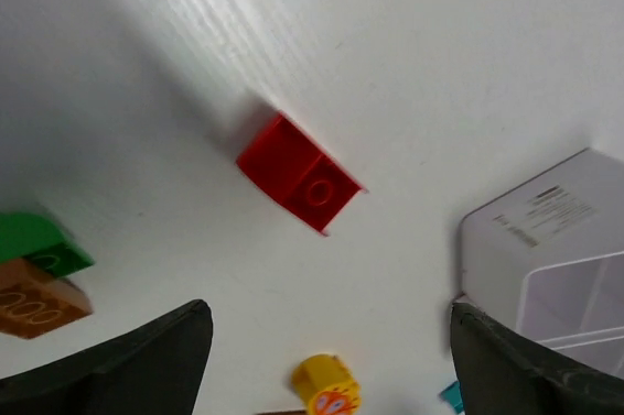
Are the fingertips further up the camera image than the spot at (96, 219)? no
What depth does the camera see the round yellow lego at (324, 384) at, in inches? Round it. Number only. 13
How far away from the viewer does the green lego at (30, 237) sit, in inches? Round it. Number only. 6
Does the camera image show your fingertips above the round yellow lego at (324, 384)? yes
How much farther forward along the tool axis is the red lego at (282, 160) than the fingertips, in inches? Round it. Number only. 3
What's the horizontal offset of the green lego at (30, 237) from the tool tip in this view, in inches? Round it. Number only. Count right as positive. -5
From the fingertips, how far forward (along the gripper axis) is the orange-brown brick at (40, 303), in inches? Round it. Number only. 1
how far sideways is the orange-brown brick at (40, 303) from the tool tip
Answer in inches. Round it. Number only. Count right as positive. -5
